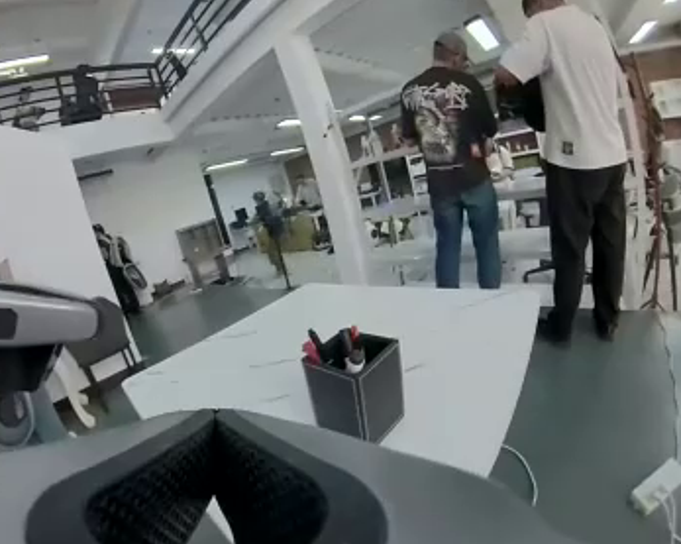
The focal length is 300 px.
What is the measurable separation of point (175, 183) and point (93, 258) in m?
3.248

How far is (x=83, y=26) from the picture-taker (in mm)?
3408

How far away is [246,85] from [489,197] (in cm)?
286.2

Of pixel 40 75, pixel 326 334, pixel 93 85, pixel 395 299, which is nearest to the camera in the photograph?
pixel 326 334

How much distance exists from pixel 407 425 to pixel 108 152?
4.334 metres

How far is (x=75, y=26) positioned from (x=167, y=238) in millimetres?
5121

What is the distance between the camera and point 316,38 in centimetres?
291.7

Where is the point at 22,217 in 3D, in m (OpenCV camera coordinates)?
(-2.115, -0.406, 1.226)

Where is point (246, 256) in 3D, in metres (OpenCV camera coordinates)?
(-1.696, -0.295, 5.265)

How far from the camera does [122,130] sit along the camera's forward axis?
118.63 inches

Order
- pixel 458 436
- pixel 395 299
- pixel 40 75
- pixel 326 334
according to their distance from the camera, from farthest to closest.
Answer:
pixel 40 75 > pixel 395 299 > pixel 326 334 > pixel 458 436

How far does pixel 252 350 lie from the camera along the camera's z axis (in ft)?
2.208

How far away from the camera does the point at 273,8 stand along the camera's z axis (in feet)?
6.741

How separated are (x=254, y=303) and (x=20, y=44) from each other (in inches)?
280.89

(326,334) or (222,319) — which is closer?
(326,334)

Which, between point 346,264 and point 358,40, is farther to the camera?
point 358,40

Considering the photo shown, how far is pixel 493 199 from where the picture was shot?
1736 millimetres

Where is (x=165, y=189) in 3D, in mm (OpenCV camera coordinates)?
(-2872, -1460, 4318)

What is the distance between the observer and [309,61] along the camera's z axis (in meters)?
2.277

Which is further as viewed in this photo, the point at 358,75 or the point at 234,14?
the point at 358,75

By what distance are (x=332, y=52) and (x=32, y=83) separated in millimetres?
4190

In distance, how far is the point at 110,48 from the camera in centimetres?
374.0

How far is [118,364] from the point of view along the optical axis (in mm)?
1878
